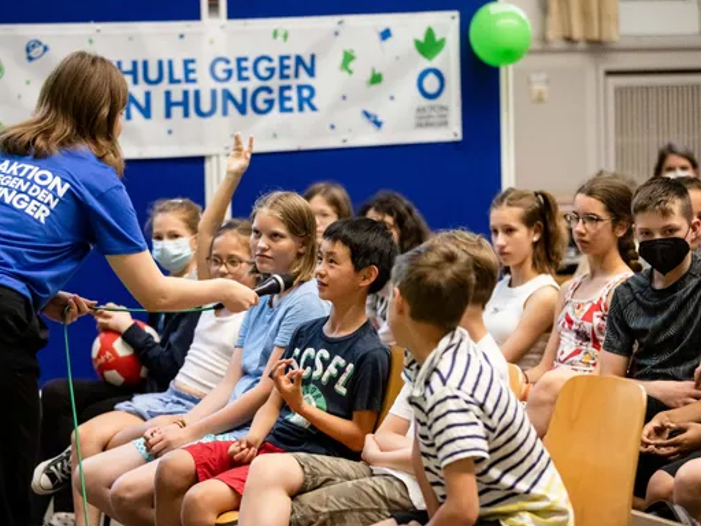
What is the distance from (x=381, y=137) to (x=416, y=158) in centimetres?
22

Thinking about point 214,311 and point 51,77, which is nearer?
point 51,77

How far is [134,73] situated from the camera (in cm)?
960

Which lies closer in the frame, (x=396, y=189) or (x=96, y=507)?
(x=96, y=507)

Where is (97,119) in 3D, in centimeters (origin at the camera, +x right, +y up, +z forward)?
(-58, 33, 452)

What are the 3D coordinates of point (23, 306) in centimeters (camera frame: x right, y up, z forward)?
(-71, -9, 427)

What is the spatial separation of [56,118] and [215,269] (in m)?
2.22

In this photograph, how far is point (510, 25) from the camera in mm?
9579

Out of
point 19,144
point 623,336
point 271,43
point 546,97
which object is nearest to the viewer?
point 19,144

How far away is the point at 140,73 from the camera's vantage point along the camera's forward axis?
9605 mm

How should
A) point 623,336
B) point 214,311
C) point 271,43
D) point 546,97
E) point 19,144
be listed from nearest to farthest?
point 19,144, point 623,336, point 214,311, point 271,43, point 546,97

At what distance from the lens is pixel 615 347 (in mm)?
5631

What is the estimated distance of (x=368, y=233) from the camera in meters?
5.62

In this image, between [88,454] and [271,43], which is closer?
[88,454]

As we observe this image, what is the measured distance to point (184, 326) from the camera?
723cm

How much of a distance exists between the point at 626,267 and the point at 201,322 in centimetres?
156

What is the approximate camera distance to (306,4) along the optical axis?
9.78 m

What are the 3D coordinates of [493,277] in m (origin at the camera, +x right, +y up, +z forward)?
(0.35, -0.04, 4.88)

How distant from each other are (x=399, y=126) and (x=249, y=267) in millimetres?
3479

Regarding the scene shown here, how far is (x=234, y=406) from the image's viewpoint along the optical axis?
19.3 ft

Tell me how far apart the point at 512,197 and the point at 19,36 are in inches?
142

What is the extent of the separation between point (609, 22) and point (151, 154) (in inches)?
168

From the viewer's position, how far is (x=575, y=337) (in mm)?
6093
